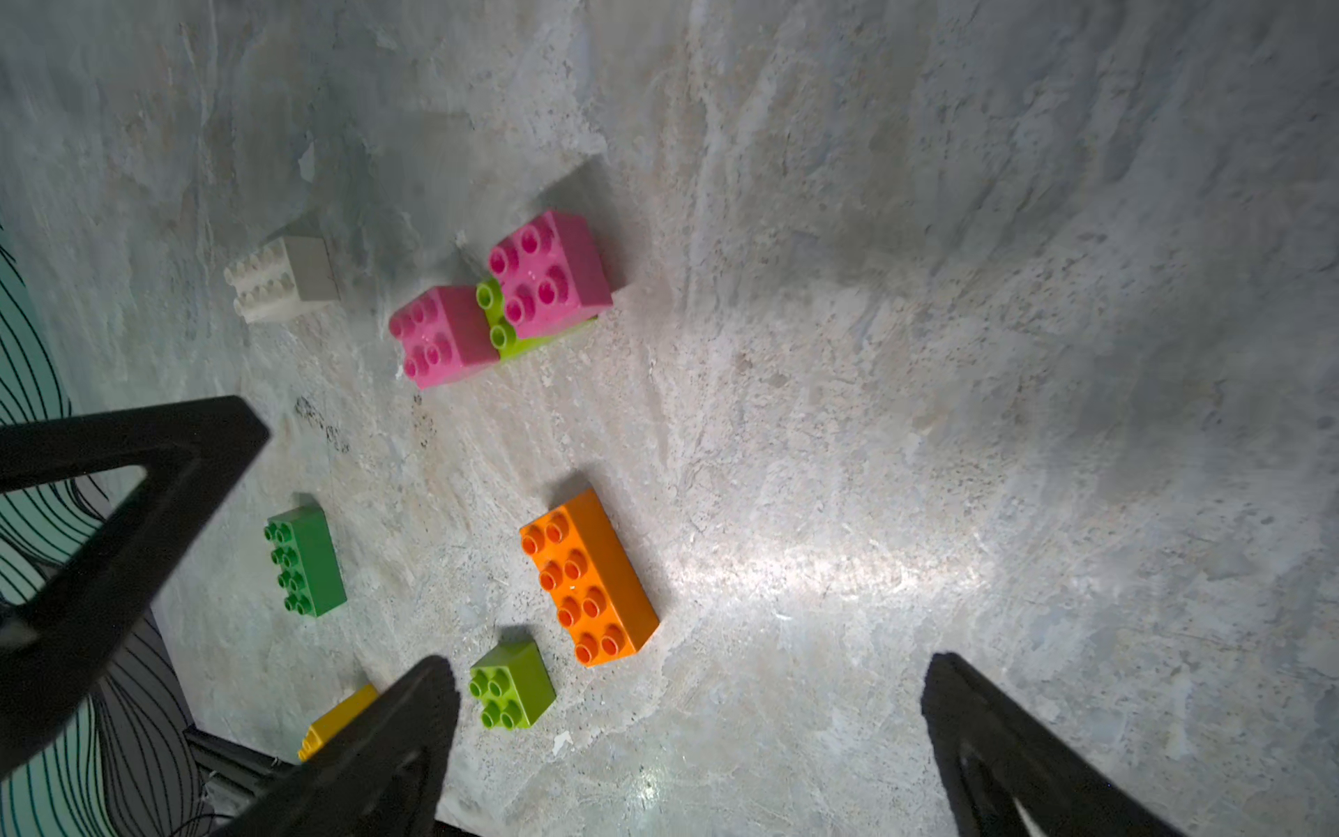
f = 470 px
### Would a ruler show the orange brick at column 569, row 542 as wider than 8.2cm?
No.

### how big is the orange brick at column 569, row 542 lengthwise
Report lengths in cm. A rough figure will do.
About 6cm.

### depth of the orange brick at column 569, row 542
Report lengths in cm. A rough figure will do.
About 20cm.

